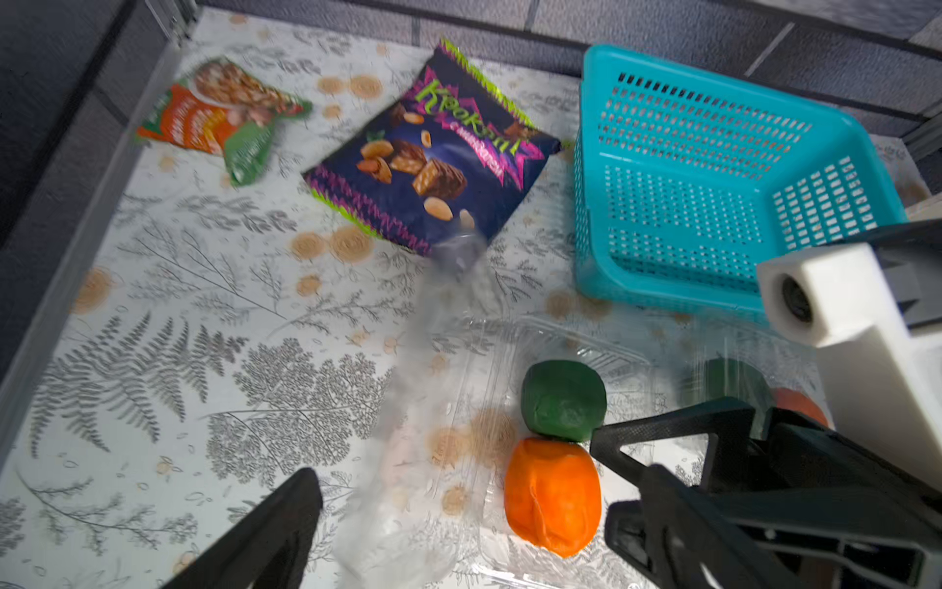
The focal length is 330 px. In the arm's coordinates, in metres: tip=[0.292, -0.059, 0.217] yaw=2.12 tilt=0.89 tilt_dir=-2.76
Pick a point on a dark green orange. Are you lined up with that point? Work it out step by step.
Dark green orange: at (563, 400)
Spot straight below the gripper: (430, 456)
Offset right in the image ~ 0.095 m
Offset up in the image ~ 0.037 m
Image right, in the arm's axes = (cos(yaw), sin(yaw)) = (cos(2.12), sin(2.12)) = (-0.522, 0.853)
Image up, in the arm's axes = (-sin(yaw), cos(yaw)) = (-0.853, -0.522)
Move = offset right * image right + offset up * image up = 0.095 * (-0.522, 0.853) + 0.037 * (-0.853, -0.522) = (-0.081, 0.062) m
New position = tip + move = (0.292, -0.059) + (-0.081, 0.062) = (0.211, 0.003) m
Length of the move = sqrt((-0.081)**2 + 0.062**2) = 0.102 m
Lined up (within 0.02 m)? 0.102 >= 0.02, so no
